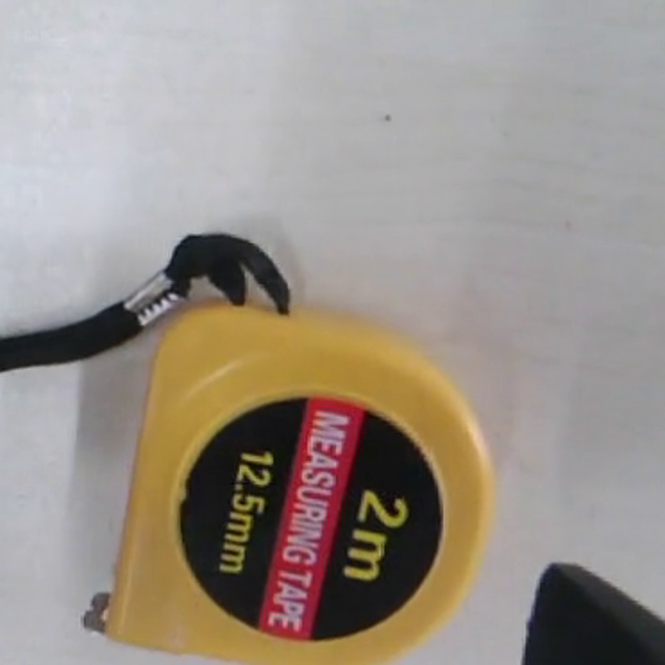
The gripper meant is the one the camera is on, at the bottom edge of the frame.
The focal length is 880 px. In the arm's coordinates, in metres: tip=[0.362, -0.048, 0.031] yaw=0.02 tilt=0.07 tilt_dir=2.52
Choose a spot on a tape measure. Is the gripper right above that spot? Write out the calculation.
Tape measure: pixel (310, 494)
Going straight down, the gripper lands at: (244, 569)
Error right in the image: about 0.010 m
Error up in the image: about 0.013 m
Image right, in the arm's axes = (cos(yaw), sin(yaw)) = (cos(0.02), sin(0.02)) = (1.000, 0.020)
Image up, in the arm's axes = (-sin(yaw), cos(yaw)) = (-0.020, 1.000)
Move = error right * image right + error up * image up = 0.010 * (1.000, 0.020) + 0.013 * (-0.020, 1.000) = (0.010, 0.013) m
New position = tip + move = (0.362, -0.048) + (0.010, 0.013) = (0.372, -0.035) m
Distance to move = sqrt(0.010^2 + 0.013^2) = 0.016 m
Lined up (within 0.02 m)? 0.016 < 0.02, so yes
